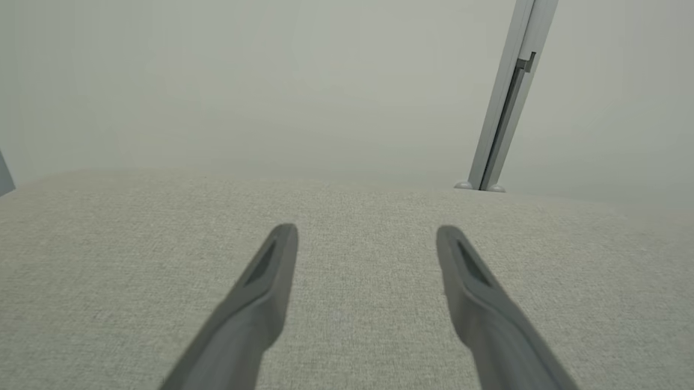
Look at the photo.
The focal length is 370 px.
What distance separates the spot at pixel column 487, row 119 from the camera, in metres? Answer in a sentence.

Measured from the camera, the spot at pixel column 487, row 119 is 0.681 metres away.

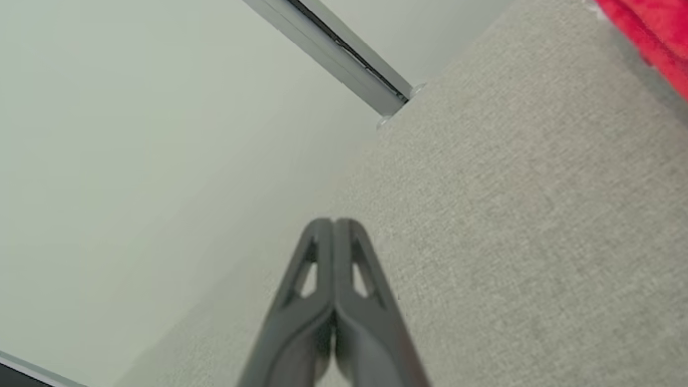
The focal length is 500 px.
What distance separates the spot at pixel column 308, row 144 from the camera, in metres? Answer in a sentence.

Measured from the camera, the spot at pixel column 308, row 144 is 0.769 metres away.

